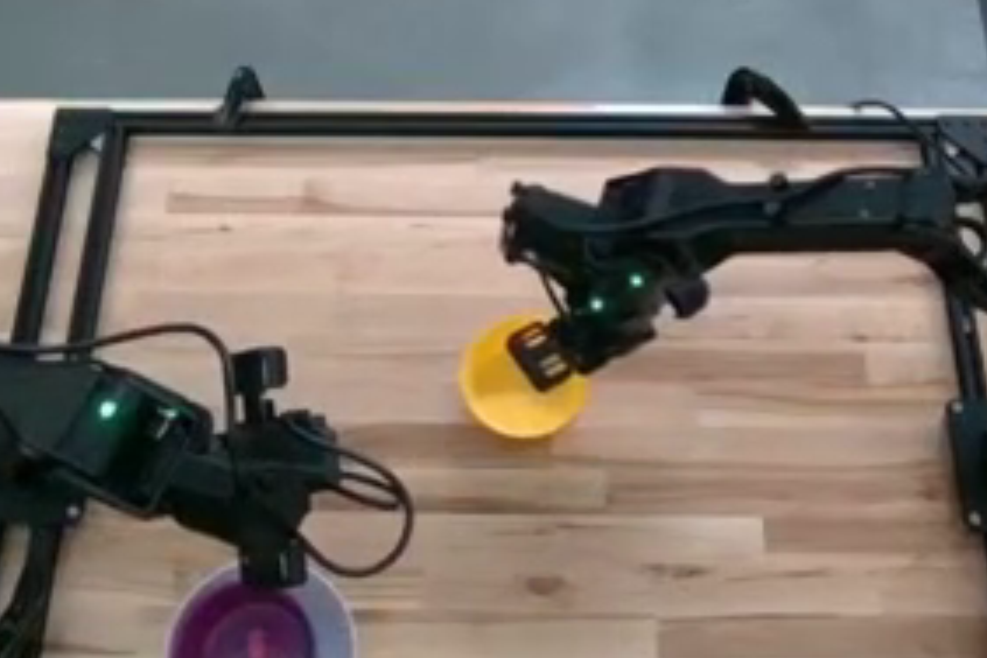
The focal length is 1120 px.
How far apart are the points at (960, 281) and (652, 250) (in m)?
0.205
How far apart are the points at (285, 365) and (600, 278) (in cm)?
25.9
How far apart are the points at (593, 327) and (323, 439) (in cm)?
26.6
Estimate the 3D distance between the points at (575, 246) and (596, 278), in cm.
5.5
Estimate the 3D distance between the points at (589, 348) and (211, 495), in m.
0.374
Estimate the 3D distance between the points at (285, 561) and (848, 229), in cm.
46.3
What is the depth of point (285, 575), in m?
0.817
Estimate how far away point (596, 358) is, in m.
0.970
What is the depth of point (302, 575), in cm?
82.3
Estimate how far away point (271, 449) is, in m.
0.798
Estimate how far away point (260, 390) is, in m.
0.842
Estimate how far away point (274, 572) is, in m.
0.820
